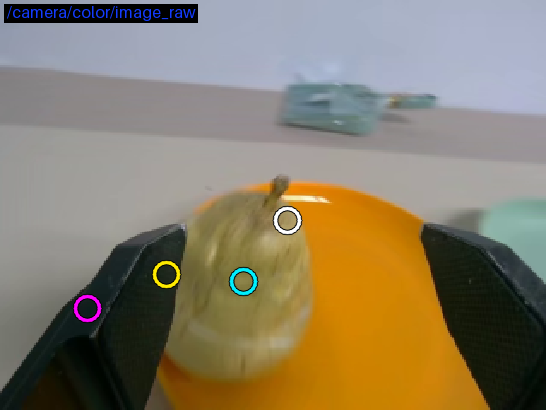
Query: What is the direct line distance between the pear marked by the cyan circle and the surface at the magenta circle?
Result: approx. 0.065 meters
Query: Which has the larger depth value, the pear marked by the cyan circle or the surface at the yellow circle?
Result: the pear marked by the cyan circle
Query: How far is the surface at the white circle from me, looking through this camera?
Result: approx. 0.130 meters
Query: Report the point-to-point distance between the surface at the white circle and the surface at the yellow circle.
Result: approx. 0.056 meters
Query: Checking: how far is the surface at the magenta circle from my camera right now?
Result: approx. 0.060 meters
